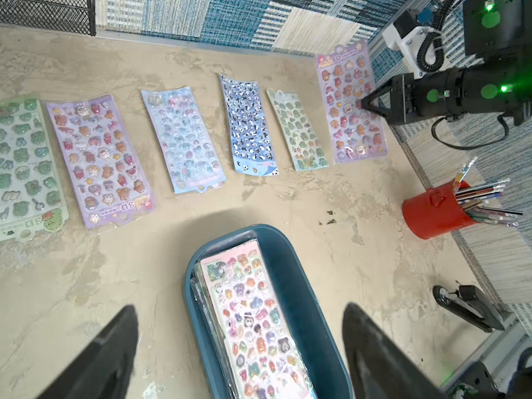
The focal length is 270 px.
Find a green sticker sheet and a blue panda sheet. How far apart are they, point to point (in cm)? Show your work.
Green sticker sheet: at (307, 153), depth ≈ 57.9 cm
Blue panda sheet: at (248, 128), depth ≈ 54.1 cm
Gap across the image ≈ 13.6 cm
Depth gap = 57.9 − 54.1 = 3.8 cm
Total distance = √(gap across the image² + depth gap²) = √(13.6² + 3.8²) = 14.1 cm
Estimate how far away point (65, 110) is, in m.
0.408
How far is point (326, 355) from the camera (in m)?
0.353
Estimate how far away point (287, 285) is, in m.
0.398
